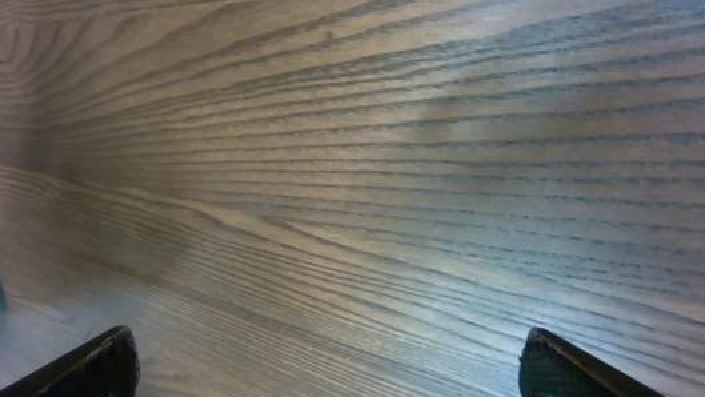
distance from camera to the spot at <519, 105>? 17.5 centimeters
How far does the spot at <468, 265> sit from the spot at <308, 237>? 9.0 centimeters
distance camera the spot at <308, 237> 24.7 centimeters
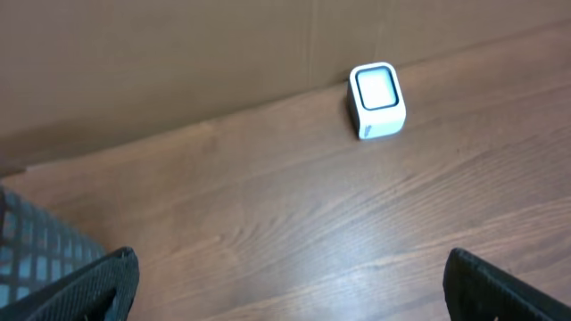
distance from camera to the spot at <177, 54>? 49.8 centimeters
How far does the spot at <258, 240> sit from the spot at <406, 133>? 36.0 centimeters
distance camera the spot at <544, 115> 58.7 centimeters
